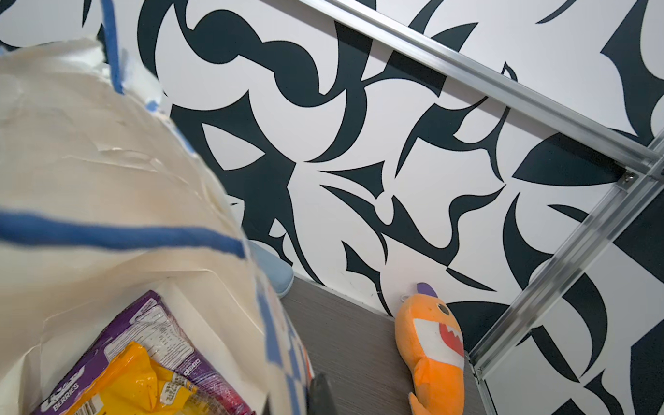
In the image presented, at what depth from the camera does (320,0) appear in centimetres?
44.0

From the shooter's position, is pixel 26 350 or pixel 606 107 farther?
pixel 606 107

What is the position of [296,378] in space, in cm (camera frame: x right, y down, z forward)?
(-0.9, 4.1, 8.4)

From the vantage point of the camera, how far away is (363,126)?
0.53 m

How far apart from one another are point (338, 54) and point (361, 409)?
1.553 feet

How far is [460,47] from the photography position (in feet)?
1.55

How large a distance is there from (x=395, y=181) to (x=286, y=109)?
0.22 m

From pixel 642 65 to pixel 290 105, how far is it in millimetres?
506

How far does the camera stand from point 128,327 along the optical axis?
237 mm

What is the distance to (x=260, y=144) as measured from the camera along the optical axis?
55.6cm

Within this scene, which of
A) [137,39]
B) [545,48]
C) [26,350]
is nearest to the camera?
[26,350]

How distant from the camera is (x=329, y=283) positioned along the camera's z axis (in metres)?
0.65

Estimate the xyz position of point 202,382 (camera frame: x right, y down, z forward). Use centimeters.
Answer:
(-9.4, 11.8, 23.1)

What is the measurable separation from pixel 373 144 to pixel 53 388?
469 mm

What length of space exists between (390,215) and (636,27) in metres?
0.41

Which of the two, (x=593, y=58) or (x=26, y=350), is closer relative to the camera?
(x=26, y=350)

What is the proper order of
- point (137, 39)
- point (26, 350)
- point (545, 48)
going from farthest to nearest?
point (137, 39) → point (545, 48) → point (26, 350)

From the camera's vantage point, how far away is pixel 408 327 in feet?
1.72

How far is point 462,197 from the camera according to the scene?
56.5cm

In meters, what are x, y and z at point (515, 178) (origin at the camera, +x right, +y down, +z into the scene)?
(0.300, -0.045, 0.544)

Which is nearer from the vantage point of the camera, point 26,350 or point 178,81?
point 26,350

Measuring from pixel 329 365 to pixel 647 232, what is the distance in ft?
1.64

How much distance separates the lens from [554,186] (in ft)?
1.79
